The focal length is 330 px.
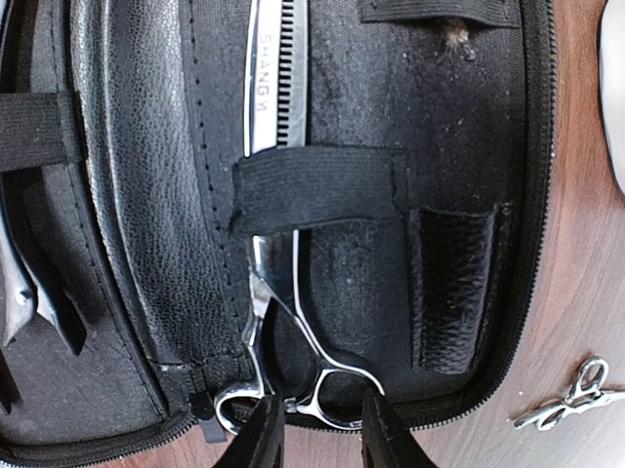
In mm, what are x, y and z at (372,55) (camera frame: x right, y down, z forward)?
(13, -42, 70)

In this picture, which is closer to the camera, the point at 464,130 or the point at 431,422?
the point at 464,130

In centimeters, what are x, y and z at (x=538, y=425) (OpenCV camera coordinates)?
(13.0, 11.4, 14.1)

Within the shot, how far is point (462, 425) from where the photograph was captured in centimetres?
13.3

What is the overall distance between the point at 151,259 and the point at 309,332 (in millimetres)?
48

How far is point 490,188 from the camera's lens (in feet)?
0.272

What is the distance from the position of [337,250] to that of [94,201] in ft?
0.219

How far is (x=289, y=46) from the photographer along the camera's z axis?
6.8cm

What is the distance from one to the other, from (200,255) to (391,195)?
5.1 cm

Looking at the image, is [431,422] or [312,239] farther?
[431,422]

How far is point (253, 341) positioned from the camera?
88 millimetres

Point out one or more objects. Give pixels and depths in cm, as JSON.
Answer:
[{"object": "small silver scissors", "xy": [571, 398], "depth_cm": 13.9}, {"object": "silver thinning scissors", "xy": [278, 117], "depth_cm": 7.3}, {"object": "elastic strap", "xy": [317, 187], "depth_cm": 7.7}]

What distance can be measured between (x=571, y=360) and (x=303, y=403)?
144 millimetres

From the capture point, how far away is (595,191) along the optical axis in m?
0.099

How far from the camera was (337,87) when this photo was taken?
7.2 cm

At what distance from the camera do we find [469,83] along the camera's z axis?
0.074m

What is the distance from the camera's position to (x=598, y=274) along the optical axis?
0.372ft
